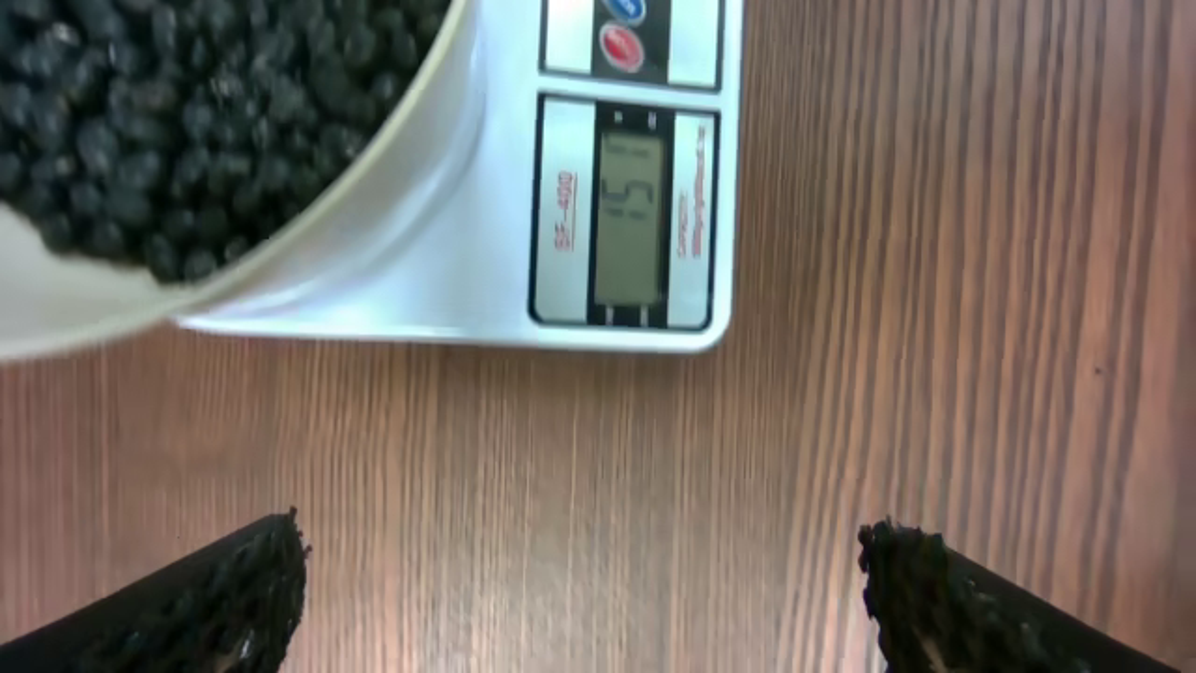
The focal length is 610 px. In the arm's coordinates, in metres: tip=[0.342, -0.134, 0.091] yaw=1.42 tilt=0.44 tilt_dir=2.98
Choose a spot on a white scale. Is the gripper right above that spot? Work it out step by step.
White scale: at (567, 253)
Spot straight below the gripper: (595, 437)
Gap right in the picture ≈ -0.009 m
Gap up in the picture ≈ 0.057 m
Picture right, in the arm's axes = (cos(yaw), sin(yaw)) = (cos(1.42), sin(1.42)) = (0.150, 0.989)
Picture up, in the arm's axes = (-sin(yaw), cos(yaw)) = (-0.989, 0.150)
Move = gap right × picture right + gap up × picture up = -0.009 × (0.150, 0.989) + 0.057 × (-0.989, 0.150) = (-0.058, 0.000) m
Target = tip + move = (0.342, -0.134) + (-0.058, 0.000) = (0.284, -0.134) m
Length of the move = √((-0.058)² + 0.000²) = 0.058 m
Lined up (within 0.02 m)? 0.058 ≥ 0.02, so no
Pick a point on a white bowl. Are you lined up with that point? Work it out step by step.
White bowl: at (77, 301)
Spot straight below the gripper: (595, 437)
Gap right in the picture ≈ -0.110 m
Gap up in the picture ≈ 0.039 m
Picture right, in the arm's axes = (cos(yaw), sin(yaw)) = (cos(1.42), sin(1.42)) = (0.150, 0.989)
Picture up, in the arm's axes = (-sin(yaw), cos(yaw)) = (-0.989, 0.150)
Move = gap right × picture right + gap up × picture up = -0.110 × (0.150, 0.989) + 0.039 × (-0.989, 0.150) = (-0.055, -0.103) m
Target = tip + move = (0.342, -0.134) + (-0.055, -0.103) = (0.287, -0.237) m
Length of the move = √((-0.055)² + (-0.103)²) = 0.117 m
Lined up (within 0.02 m)? 0.117 ≥ 0.02, so no
